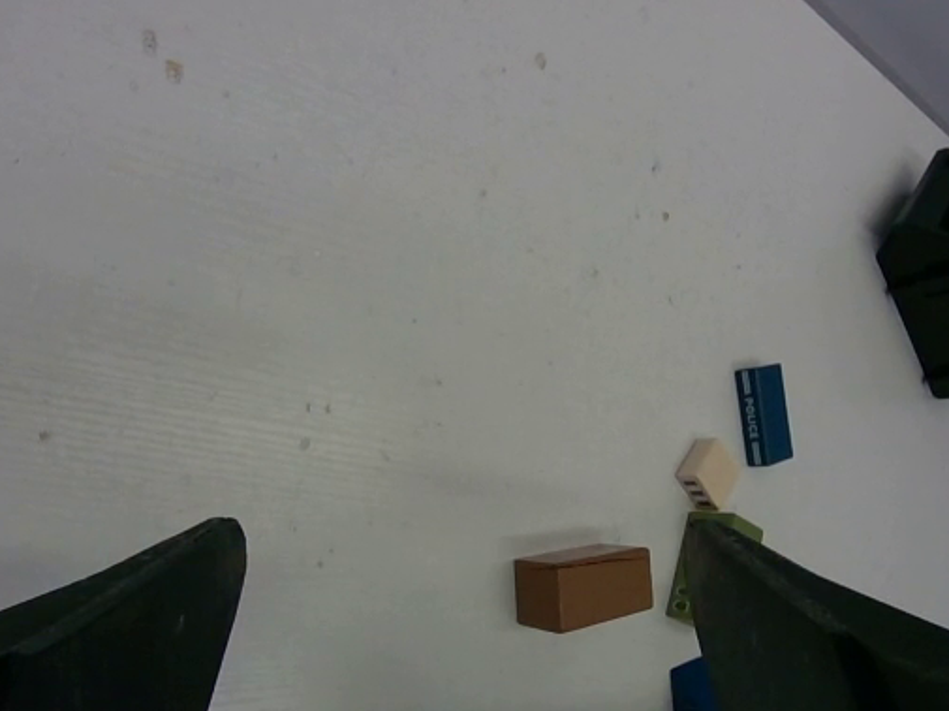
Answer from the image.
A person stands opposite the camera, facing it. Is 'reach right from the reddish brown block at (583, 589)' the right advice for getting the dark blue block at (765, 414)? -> No.
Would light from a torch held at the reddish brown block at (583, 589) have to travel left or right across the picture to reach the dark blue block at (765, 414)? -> Right.
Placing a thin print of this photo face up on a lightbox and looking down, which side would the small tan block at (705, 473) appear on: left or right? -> Right.
